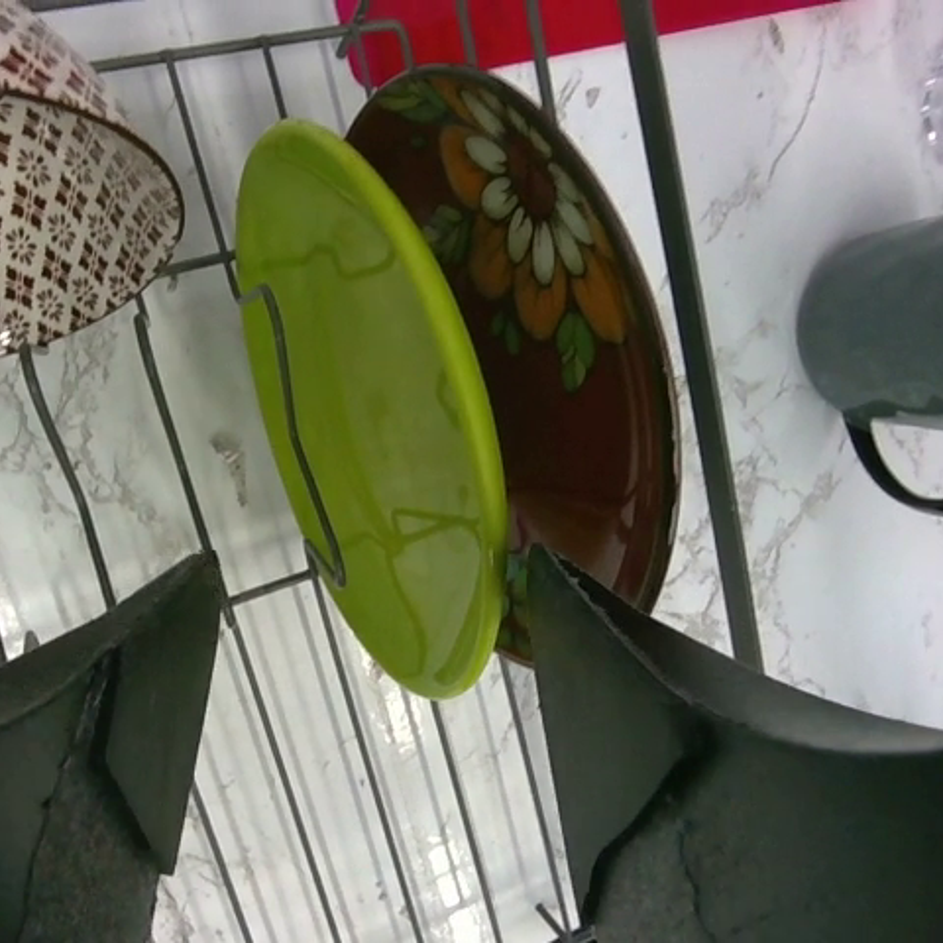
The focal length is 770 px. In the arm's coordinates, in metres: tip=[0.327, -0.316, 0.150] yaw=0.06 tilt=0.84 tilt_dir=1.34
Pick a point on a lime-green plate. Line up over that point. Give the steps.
Lime-green plate: pixel (340, 254)
Going straight down, the gripper lands at: (262, 497)
Gap right in the image ≈ 0.001 m
Gap up in the image ≈ 0.065 m
Image right, in the arm's axes = (cos(yaw), sin(yaw)) = (cos(0.06), sin(0.06)) = (0.998, 0.060)
Image up, in the arm's axes = (-sin(yaw), cos(yaw)) = (-0.060, 0.998)
Move = gap right * image right + gap up * image up = 0.001 * (0.998, 0.060) + 0.065 * (-0.060, 0.998) = (-0.003, 0.065) m
Target = tip + move = (0.327, -0.316) + (-0.003, 0.065) = (0.324, -0.251) m
Distance to move = sqrt((-0.003)^2 + 0.065^2) = 0.065 m
Lined up to begin with (within 0.02 m)? 0.065 >= 0.02, so no
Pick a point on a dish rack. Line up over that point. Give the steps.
Dish rack: pixel (441, 786)
Going straight down, the gripper lands at: (262, 497)
Gap right in the image ≈ 0.073 m
Gap up in the image ≈ -0.124 m
Image right, in the arm's axes = (cos(yaw), sin(yaw)) = (cos(0.06), sin(0.06)) = (0.998, 0.060)
Image up, in the arm's axes = (-sin(yaw), cos(yaw)) = (-0.060, 0.998)
Move = gap right * image right + gap up * image up = 0.073 * (0.998, 0.060) + (-0.124) * (-0.060, 0.998) = (0.080, -0.119) m
Target = tip + move = (0.327, -0.316) + (0.080, -0.119) = (0.407, -0.435) m
Distance to move = sqrt(0.080^2 + (-0.119)^2) = 0.143 m
Lined up to begin with (within 0.02 m)? 0.143 >= 0.02, so no
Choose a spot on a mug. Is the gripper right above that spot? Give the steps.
Mug: pixel (900, 309)
Going straight down, the gripper lands at: (262, 497)
Gap right in the image ≈ 0.236 m
Gap up in the image ≈ 0.069 m
Image right, in the arm's axes = (cos(yaw), sin(yaw)) = (cos(0.06), sin(0.06)) = (0.998, 0.060)
Image up, in the arm's axes = (-sin(yaw), cos(yaw)) = (-0.060, 0.998)
Move = gap right * image right + gap up * image up = 0.236 * (0.998, 0.060) + 0.069 * (-0.060, 0.998) = (0.231, 0.083) m
Target = tip + move = (0.327, -0.316) + (0.231, 0.083) = (0.558, -0.233) m
Distance to move = sqrt(0.231^2 + 0.083^2) = 0.245 m
Lined up (within 0.02 m)? 0.245 >= 0.02, so no
